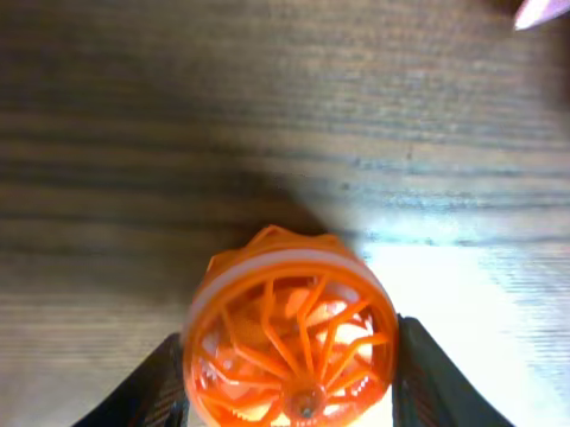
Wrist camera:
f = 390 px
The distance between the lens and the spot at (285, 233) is 10.4 centimetres.
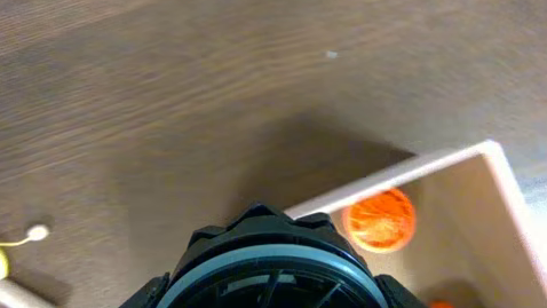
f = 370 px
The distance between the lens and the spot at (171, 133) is 31.3 centimetres.
